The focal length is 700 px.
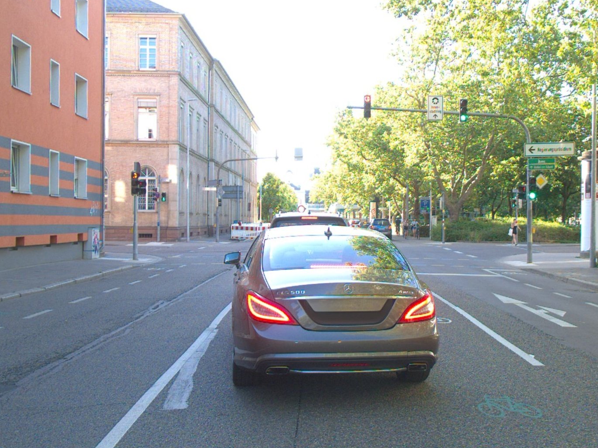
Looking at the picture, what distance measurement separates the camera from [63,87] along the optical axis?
918 inches

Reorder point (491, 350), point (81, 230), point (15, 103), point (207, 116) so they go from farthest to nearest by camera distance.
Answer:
point (207, 116)
point (81, 230)
point (15, 103)
point (491, 350)

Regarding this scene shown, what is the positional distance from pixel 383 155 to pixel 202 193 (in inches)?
798

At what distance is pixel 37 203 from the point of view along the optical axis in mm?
21315

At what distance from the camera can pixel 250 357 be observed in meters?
5.65

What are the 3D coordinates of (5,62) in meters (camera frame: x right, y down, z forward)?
(-7.79, -4.08, 19.08)

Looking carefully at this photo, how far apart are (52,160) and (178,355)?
54.5 ft

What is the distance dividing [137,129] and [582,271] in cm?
3123

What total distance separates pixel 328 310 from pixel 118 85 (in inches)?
1636

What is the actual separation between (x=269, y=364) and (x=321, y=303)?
2.05 feet

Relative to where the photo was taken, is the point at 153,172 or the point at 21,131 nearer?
the point at 21,131

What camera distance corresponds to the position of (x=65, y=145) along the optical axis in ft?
77.6

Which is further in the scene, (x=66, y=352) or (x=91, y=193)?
(x=91, y=193)

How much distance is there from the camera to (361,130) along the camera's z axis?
7275cm

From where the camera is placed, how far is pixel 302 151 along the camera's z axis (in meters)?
48.0

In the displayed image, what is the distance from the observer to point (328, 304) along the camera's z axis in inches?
223

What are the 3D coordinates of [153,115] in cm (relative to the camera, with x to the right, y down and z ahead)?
(-917, -654, 4485)

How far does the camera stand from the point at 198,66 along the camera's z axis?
5167cm

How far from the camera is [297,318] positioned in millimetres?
5663

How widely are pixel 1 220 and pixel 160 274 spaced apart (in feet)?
14.2

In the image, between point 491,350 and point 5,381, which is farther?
point 491,350

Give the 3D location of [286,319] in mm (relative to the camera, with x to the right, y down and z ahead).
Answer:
(-102, 733, 5702)

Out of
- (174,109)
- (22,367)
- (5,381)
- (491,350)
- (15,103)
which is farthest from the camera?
(174,109)
